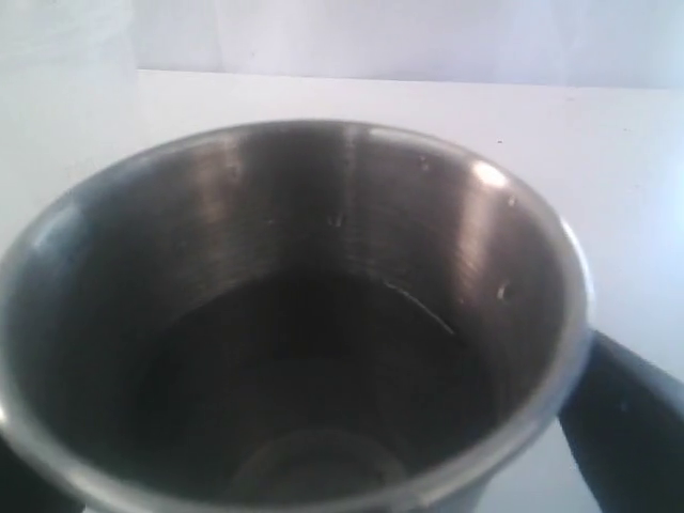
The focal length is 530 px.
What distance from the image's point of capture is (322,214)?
13.4 cm

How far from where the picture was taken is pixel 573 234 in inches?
10.96

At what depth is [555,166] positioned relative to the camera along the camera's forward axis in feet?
1.137

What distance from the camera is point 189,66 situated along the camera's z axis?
51.5 centimetres

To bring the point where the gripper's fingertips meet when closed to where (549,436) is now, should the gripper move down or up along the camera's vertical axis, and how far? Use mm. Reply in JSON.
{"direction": "down", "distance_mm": 37}

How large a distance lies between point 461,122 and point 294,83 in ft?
0.533

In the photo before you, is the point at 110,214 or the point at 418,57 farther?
the point at 418,57

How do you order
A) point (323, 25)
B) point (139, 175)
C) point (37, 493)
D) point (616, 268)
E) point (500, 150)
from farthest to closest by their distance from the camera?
1. point (323, 25)
2. point (500, 150)
3. point (616, 268)
4. point (139, 175)
5. point (37, 493)

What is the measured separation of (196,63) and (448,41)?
9.44 inches

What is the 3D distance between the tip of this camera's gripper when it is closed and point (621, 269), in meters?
0.193

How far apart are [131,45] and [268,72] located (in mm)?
139

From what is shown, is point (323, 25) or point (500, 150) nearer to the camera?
point (500, 150)

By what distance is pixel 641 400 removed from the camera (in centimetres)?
9.1

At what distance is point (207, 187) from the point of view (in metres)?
0.120

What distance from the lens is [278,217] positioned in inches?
5.19

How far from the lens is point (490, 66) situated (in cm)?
48.3

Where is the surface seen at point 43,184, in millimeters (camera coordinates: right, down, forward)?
(-192, -31, 344)

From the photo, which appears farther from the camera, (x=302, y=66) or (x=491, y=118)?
(x=302, y=66)

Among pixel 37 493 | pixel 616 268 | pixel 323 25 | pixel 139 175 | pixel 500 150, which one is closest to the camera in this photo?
pixel 37 493

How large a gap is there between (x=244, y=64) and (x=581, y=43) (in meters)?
0.306

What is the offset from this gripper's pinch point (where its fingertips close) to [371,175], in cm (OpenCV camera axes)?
(0.6, -4.7, 0.7)

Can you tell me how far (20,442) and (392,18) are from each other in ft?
1.493

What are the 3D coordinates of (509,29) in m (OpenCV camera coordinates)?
(0.147, -0.177, 0.463)

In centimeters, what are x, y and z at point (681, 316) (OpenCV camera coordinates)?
(14.8, 3.6, 23.1)

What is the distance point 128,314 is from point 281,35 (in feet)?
1.395

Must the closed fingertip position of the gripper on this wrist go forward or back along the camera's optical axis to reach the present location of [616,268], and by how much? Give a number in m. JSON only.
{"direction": "forward", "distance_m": 0.138}

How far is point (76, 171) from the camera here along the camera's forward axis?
0.357 m
